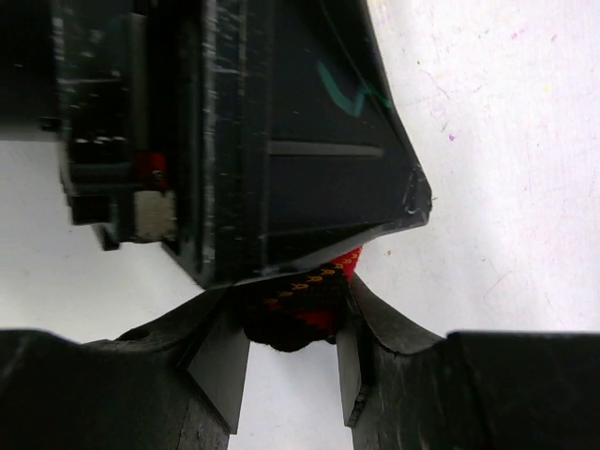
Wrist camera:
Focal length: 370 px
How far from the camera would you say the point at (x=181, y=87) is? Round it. It's roughly 6 centimeters from the lens.
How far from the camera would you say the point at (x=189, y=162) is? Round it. It's roughly 6 centimeters from the lens.
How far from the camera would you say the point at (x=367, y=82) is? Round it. It's roughly 9 centimeters from the lens.
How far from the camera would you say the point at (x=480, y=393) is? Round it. It's roughly 3 centimeters from the lens.
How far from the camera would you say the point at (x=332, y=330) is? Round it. It's roughly 10 centimeters from the lens.
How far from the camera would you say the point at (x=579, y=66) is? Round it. It's roughly 18 centimeters from the lens.
